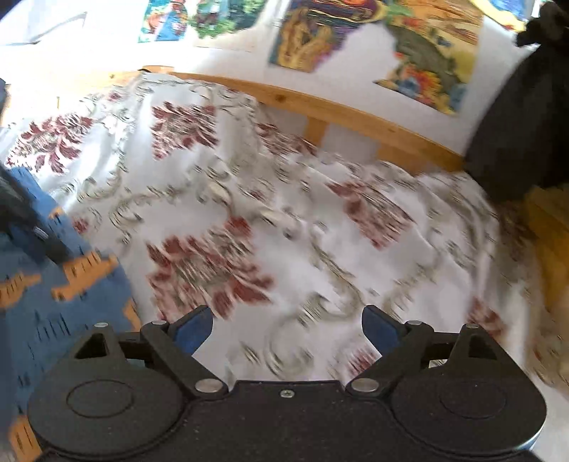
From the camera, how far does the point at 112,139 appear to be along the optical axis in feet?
1.247

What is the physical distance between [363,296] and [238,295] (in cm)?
14.7

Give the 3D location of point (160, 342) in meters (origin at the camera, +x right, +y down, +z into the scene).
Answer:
(-0.040, 0.031, 0.074)

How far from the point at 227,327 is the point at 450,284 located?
26.7cm

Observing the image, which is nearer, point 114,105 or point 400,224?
point 400,224

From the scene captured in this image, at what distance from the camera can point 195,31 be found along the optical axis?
599mm

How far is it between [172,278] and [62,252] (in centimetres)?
13.4

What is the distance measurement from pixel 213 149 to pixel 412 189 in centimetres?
36.7

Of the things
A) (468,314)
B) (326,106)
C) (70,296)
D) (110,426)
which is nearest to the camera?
(110,426)

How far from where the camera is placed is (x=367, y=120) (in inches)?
22.20

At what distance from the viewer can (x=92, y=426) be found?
33 mm

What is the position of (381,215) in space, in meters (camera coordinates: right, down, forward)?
(0.134, -0.043, 0.366)

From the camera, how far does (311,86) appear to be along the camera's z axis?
612mm

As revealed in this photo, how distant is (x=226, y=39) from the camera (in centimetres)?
59.7

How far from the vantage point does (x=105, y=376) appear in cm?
4.8

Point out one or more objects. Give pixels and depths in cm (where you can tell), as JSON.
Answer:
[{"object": "wooden rail", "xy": [338, 106], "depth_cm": 57.0}, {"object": "pants", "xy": [71, 313], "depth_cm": 17.4}, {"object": "black cloth mass", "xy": [523, 124]}]

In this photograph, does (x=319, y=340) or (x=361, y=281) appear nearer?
(x=319, y=340)

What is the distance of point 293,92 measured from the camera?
583 mm
